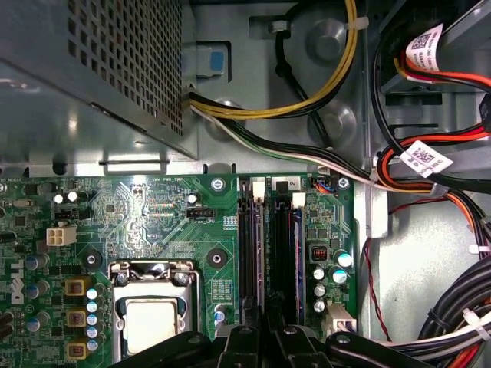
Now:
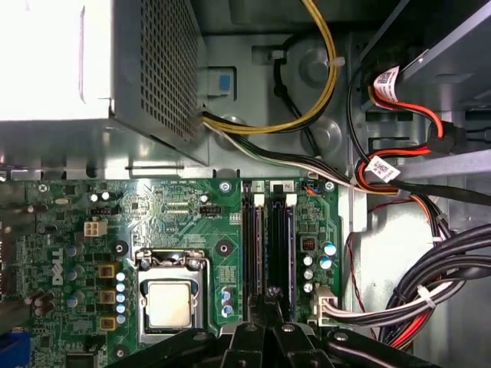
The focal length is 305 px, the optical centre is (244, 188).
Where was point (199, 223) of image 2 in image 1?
[186, 228]
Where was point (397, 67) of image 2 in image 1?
[439, 26]
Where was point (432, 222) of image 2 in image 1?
[476, 227]
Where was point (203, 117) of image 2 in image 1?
[190, 100]
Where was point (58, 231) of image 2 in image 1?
[18, 240]
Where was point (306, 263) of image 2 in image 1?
[316, 276]
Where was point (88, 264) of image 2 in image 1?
[54, 278]
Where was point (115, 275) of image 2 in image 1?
[85, 292]
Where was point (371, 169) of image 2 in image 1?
[405, 159]
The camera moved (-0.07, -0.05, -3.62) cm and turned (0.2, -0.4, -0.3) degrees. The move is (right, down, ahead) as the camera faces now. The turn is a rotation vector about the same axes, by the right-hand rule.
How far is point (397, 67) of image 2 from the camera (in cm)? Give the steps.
In image 1: (439, 26)
Lens distortion: small
Corrected for the turn = (439, 26) rotated by (-0.2, 0.4, 0.3) degrees = (442, 28)
Disparity in x = 442 − 397 = 45 px
Pixels from centre = 442 − 244 = 198 px
Depth = (focal length × move right − pixels from centre × move ahead) / disparity = (305 × (-0.07) − 198 × (-3.62)) / 45 = (-21.35 − (-716.76)) / 45 = 695.41 / 45 = 15.5 cm
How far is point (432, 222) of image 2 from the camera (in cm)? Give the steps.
In image 1: (476, 227)
Lens distortion: small
Corrected for the turn = (476, 227) rotated by (-0.2, 0.4, 0.3) degrees = (479, 230)
Disparity in x = 479 − 432 = 47 px
Pixels from centre = 479 − 244 = 235 px
Depth = (focal length × move right − pixels from centre × move ahead) / disparity = (305 × (-0.07) − 235 × (-3.62)) / 47 = (-21.35 − (-850.7)) / 47 = 829.35 / 47 = 17.6 cm
